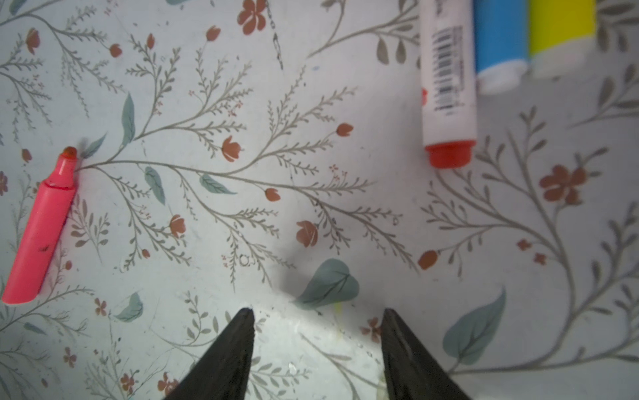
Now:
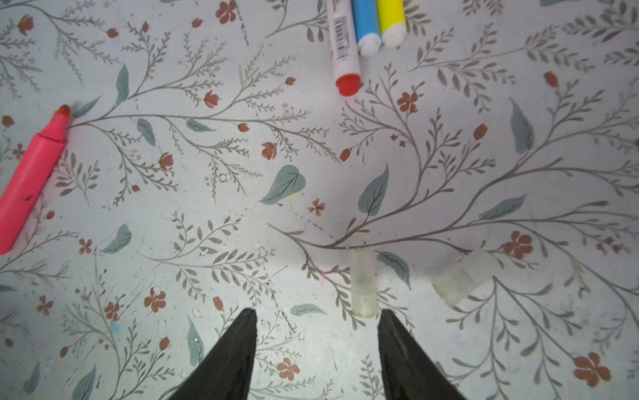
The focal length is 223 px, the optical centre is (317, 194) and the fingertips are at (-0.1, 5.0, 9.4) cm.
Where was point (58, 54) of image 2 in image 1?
[64, 78]
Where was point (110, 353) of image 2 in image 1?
out of view
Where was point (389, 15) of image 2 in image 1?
[556, 28]
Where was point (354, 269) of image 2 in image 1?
out of view
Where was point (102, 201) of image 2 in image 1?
[114, 261]
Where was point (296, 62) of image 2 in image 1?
[355, 99]
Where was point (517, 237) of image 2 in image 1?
out of view
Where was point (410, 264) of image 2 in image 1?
out of view
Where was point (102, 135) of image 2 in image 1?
[110, 182]
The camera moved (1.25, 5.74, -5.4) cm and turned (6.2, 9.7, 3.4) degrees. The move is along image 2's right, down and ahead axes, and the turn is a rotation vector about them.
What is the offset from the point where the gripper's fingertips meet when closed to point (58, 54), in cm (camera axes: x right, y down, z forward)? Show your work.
Same point in image 1: (64, 78)
Lens distortion: small
Without the rotation = (64, 78) rotated by (-6.2, -9.7, -3.4) degrees = (-33, 102)
Shift in x = -33 − 58 = -91 px
Pixels from centre = -33 − 317 = -350 px
Depth = (focal length × move right − pixels from centre × move ahead) ÷ shift = (223 × 1.25 − (-350) × (-5.4)) ÷ (-91) = (278.75 − 1890) ÷ (-91) = -1611.25 ÷ (-91) = 17.7 cm
Right of the camera ≈ -20.6 cm
Down from the camera ≈ -10.4 cm
From the fingertips = (right, down, depth) − fingertips = (-20.6, -10.4, 17.7) − (-0.1, 5.0, 9.4) = (-20.5, -15.4, 8.3) cm
Between the fingers? no
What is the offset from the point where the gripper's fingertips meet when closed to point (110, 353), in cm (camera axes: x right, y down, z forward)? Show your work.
Same point in image 1: out of view, so can't triangulate
Estimated depth ≈ 16.3 cm
Right of the camera ≈ -15.2 cm
Down from the camera ≈ 10.9 cm
From the fingertips = (right, down, depth) − fingertips = (-15.2, 10.9, 16.3) − (-0.1, 5.0, 9.4) = (-15.1, 5.9, 6.9) cm
Between the fingers? no
